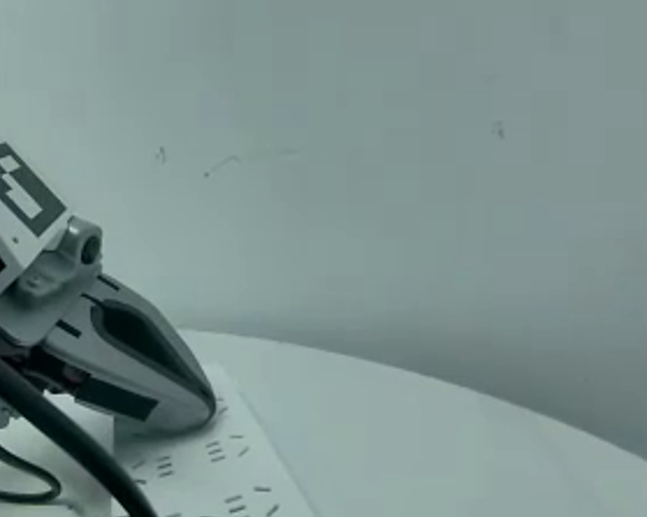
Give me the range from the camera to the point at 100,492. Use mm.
Around 157 mm.

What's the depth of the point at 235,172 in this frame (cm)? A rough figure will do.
It's 36 cm away.

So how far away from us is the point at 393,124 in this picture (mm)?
It's about 307 mm away.

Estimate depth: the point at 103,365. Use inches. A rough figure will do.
That's 6 in.

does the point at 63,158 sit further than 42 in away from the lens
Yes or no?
No

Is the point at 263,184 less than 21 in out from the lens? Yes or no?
Yes

